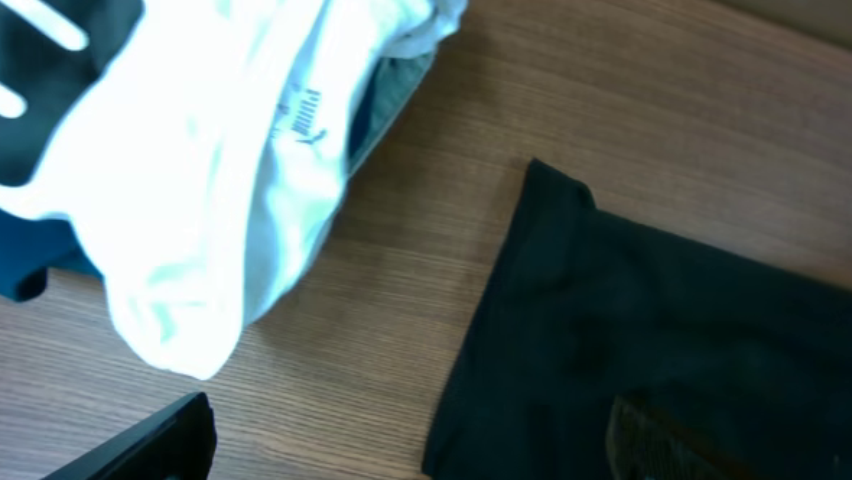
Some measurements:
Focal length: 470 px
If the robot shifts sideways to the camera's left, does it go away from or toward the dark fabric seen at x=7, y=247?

toward

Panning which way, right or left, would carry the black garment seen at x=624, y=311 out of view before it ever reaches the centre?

left

